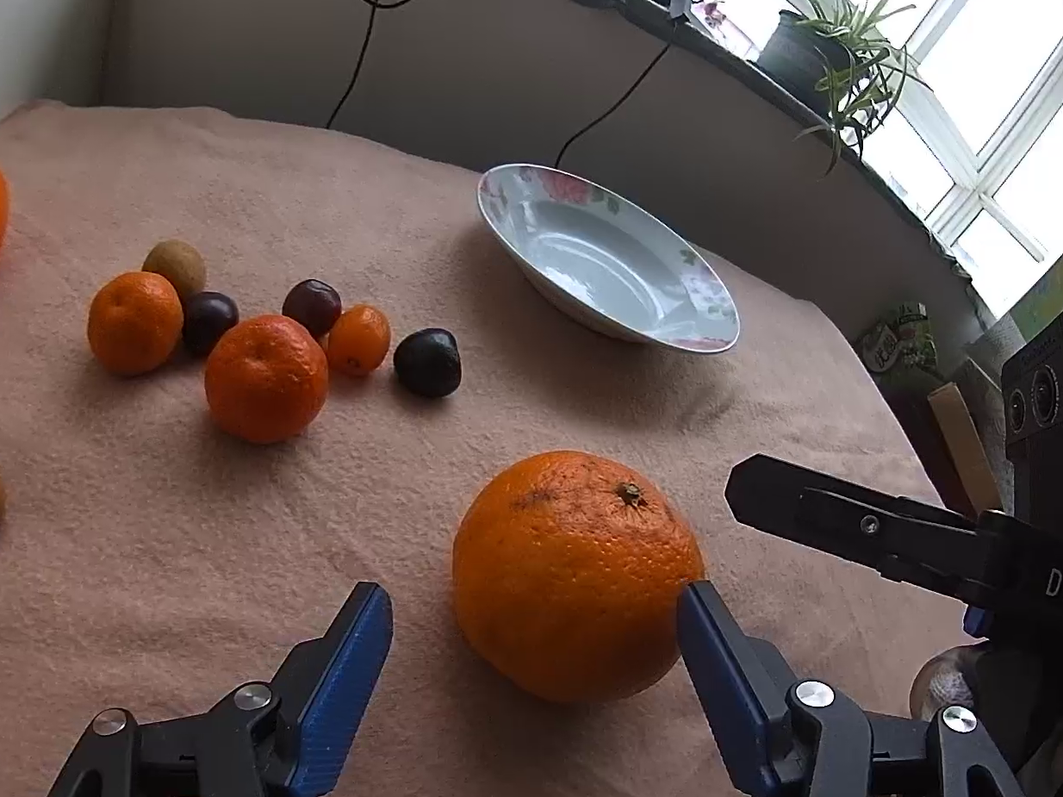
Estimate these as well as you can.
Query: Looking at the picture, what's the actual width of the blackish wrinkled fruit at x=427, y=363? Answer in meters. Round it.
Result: I'd estimate 0.03 meters.
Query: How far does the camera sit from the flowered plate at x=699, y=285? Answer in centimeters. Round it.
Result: About 34 centimeters.
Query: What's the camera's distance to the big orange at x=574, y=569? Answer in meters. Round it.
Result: Looks like 0.12 meters.
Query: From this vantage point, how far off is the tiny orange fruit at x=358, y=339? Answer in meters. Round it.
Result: Roughly 0.18 meters from the viewpoint.
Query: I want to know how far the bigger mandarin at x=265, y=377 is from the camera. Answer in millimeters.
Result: That's 140 millimeters.
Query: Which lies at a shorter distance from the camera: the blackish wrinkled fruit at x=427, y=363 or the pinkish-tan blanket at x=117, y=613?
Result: The pinkish-tan blanket, it seems.
